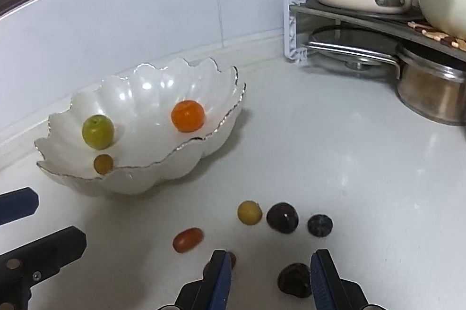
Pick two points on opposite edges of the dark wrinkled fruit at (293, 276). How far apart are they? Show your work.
Physical size ≈ 2.5 cm
Edges: (292, 263), (295, 296)
Size in the image = √((295 - 292)² + (296 - 263)²) = 33 px
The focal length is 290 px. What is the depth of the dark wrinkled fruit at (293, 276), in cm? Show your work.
Depth = focal length · physical size / size in the image = 290 · 2.5 / 33 = 22.0 cm
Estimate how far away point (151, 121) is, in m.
0.407
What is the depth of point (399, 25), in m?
0.357
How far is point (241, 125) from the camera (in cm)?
39.8
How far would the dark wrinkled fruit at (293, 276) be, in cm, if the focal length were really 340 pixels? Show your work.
Depth = focal length · physical size / size in the image = 340 · 2.5 / 33 = 25.8 cm
